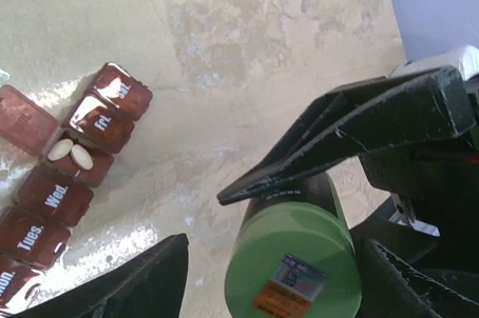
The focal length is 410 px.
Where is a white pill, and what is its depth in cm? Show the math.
Pixel: (82, 158)
Opposite edges: (72, 147), (91, 167)
Size in the image = sqrt((91 - 72)^2 + (167 - 147)^2) = 28 px
Actual size ≈ 1.8 cm
Depth = focal length * actual size / size in the image = 410 * 1.8 / 28 = 26.4 cm
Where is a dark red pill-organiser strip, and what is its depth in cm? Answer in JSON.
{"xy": [0, 278], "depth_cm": 23.3}
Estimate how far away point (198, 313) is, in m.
0.351
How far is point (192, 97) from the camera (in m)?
0.359
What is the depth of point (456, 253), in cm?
17.2
